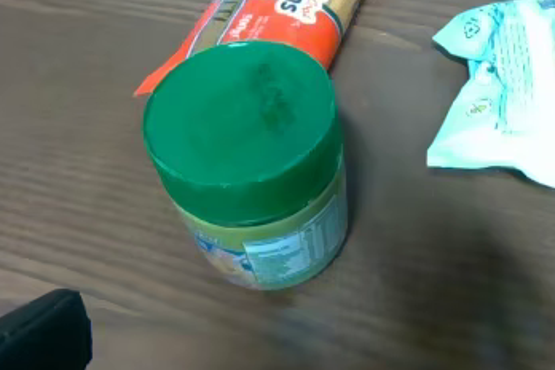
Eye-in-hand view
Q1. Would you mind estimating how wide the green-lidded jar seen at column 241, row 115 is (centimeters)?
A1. 5.9 centimeters

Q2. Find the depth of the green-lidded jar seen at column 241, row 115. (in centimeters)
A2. 17.1 centimeters

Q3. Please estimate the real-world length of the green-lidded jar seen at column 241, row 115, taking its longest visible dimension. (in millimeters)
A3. 95 millimeters

